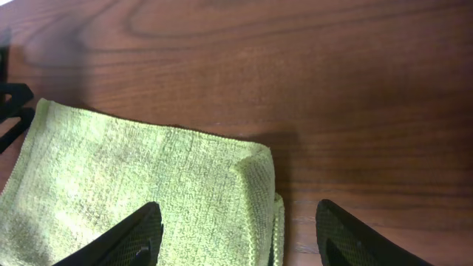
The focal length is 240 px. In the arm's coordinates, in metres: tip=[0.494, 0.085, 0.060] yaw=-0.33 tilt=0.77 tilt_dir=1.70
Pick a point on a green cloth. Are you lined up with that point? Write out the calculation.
Green cloth: pixel (102, 163)
Spot straight below the gripper: (262, 212)
Offset right in the picture ≈ -0.159 m
Offset up in the picture ≈ 0.034 m
Picture right, in the arm's axes = (cos(yaw), sin(yaw)) = (cos(-0.33), sin(-0.33)) = (0.946, -0.324)
Picture up, in the arm's axes = (-sin(yaw), cos(yaw)) = (0.324, 0.946)
Move = offset right * picture right + offset up * picture up = -0.159 * (0.946, -0.324) + 0.034 * (0.324, 0.946) = (-0.139, 0.084) m
Goal = tip + move = (0.494, 0.085) + (-0.139, 0.084) = (0.355, 0.169) m
Distance to move = sqrt((-0.139)^2 + 0.084^2) = 0.162 m
Lined up (within 0.02 m)? 0.162 >= 0.02, so no
